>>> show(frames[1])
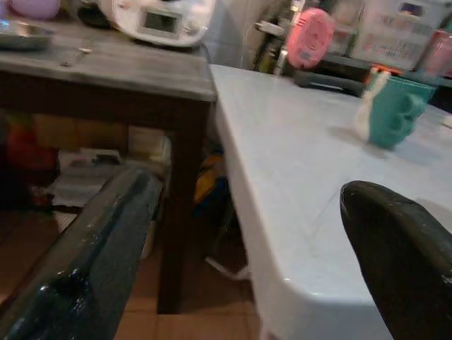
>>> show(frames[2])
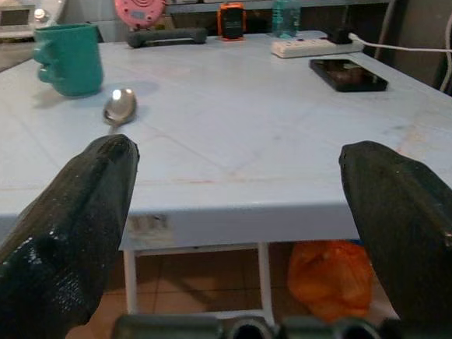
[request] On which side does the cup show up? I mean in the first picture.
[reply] right
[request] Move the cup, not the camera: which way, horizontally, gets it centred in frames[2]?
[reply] right
